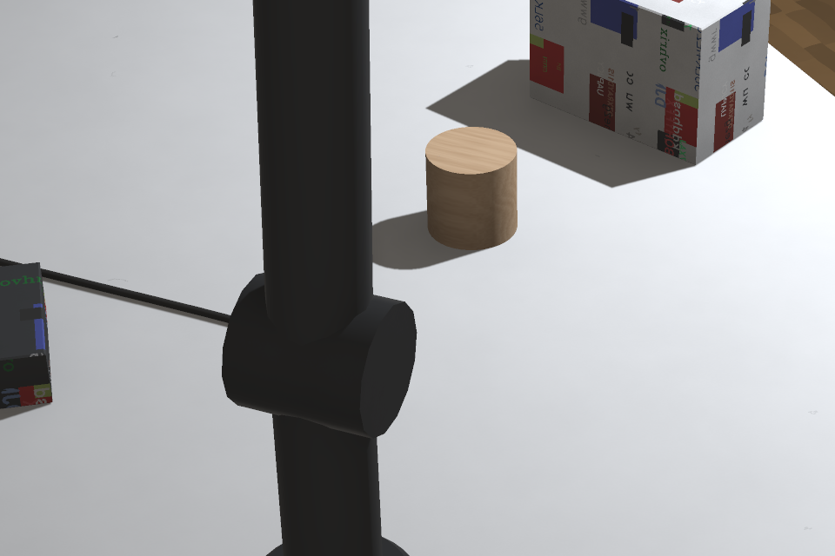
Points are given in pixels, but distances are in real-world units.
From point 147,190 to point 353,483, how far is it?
0.406m

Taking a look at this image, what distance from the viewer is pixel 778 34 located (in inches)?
108.87

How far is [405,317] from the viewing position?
0.887 meters

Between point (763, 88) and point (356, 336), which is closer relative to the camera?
point (356, 336)

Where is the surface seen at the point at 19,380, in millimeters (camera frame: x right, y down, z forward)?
(-187, 48, 1104)

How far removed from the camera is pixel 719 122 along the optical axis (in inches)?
50.35

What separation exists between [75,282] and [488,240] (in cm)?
21.3

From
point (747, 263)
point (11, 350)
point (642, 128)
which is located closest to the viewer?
point (11, 350)

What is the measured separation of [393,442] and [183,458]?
97mm

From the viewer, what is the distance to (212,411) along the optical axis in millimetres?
1106

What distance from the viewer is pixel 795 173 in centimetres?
126.7

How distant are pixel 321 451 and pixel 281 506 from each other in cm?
4.3

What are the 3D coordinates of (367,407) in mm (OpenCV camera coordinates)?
(-19, 48, 869)

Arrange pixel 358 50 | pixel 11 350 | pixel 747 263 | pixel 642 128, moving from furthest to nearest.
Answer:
pixel 642 128 > pixel 747 263 > pixel 11 350 > pixel 358 50

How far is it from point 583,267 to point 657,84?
5.11 inches

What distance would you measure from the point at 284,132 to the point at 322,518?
169 millimetres

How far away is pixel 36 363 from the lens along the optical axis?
110.1 cm

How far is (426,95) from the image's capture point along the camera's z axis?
1.348m

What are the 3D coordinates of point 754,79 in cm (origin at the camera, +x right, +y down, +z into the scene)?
(18.5, -10.9, 129.0)

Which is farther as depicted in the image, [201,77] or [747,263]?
[201,77]

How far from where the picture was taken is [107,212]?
4.115ft

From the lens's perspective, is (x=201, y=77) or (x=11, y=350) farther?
(x=201, y=77)

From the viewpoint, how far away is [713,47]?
1.245 meters
